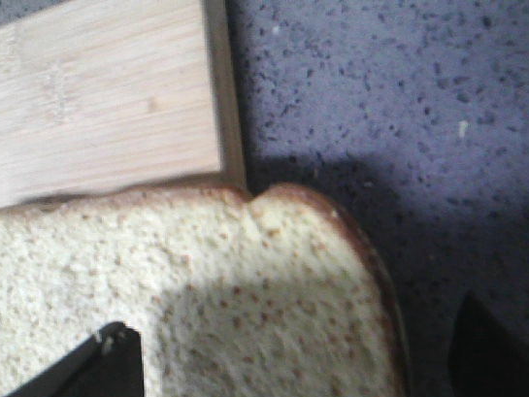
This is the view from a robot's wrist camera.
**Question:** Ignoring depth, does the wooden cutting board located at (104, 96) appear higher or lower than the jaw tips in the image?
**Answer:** higher

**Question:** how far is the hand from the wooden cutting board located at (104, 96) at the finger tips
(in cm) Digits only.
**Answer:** 11.1

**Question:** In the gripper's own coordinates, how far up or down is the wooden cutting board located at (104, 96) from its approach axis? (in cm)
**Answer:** up 5.3

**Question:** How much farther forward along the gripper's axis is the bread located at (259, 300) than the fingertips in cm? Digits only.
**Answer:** 1.9

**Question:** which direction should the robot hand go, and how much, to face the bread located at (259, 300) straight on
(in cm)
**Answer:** left 1.0, up 0.4

